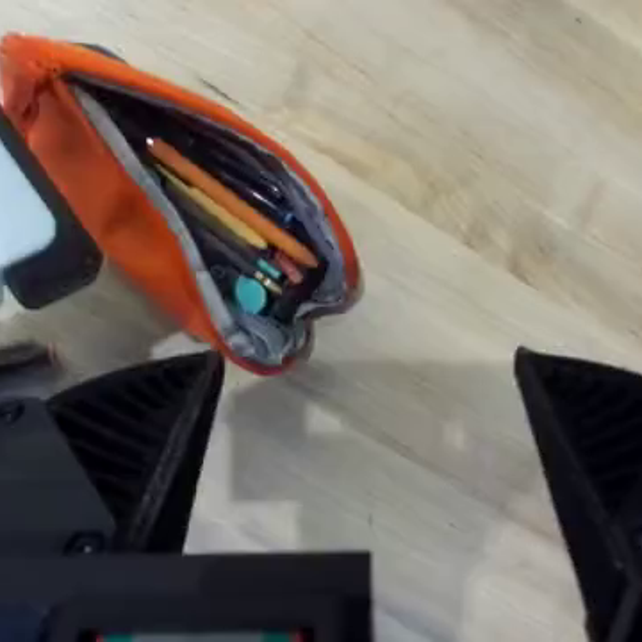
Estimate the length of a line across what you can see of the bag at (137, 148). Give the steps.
Actual span: about 20.5 cm
Endpoints: (21, 36), (313, 316)
Span in pixels = sqrt((313 - 21)^2 + (316 - 36)^2) = 405 px
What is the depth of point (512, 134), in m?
0.435
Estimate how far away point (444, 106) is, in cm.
43.1
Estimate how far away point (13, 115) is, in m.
0.341
